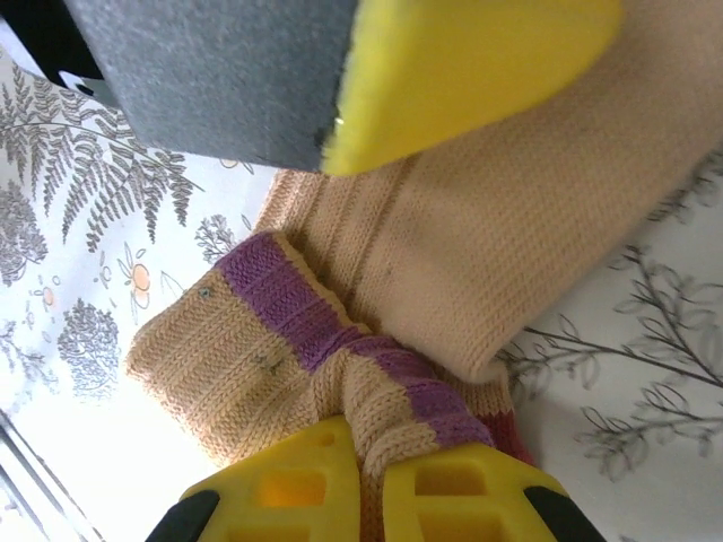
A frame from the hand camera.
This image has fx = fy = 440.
what is distance of point (x=382, y=173) to the camera
Answer in cm. Write numbers in words.
Answer: ten centimetres
depth from camera for point (x=50, y=480)
Answer in cm. Write numbers in words.
Answer: twenty-four centimetres
I'd like the distance from the camera to point (x=67, y=299). Answer in cm. Write numbers in words.
Answer: twenty centimetres
What's the camera's distance to point (x=460, y=370) in cm? Write numbers in words.
Answer: nine centimetres
Who's closer to the camera, point (x=37, y=338) or point (x=571, y=198)?
Answer: point (x=571, y=198)
Has point (x=196, y=352) got more than 5 centimetres of space between it and the camera? Answer yes or no.
Answer: yes
How far are point (x=460, y=370) and point (x=571, y=198) from each other in cm? Write numbers in words.
Answer: four centimetres
